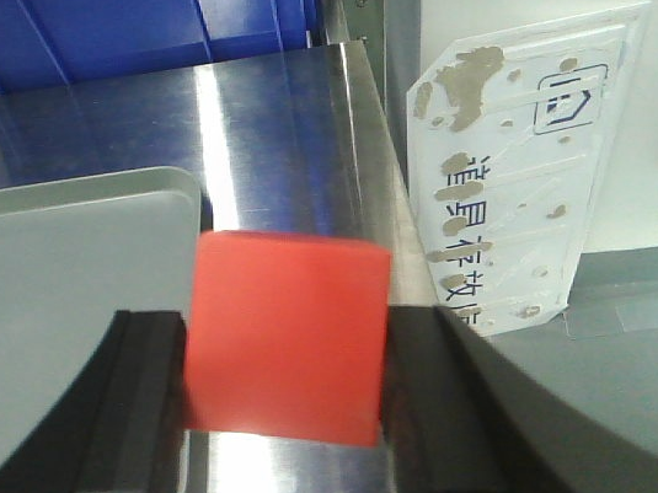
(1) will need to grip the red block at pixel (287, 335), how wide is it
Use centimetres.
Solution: 3.3 cm.
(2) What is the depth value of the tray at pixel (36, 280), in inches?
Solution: 15.1 in.
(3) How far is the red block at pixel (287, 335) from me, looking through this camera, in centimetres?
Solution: 9.9 cm.
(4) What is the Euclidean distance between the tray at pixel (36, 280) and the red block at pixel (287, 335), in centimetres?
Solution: 32.5 cm.
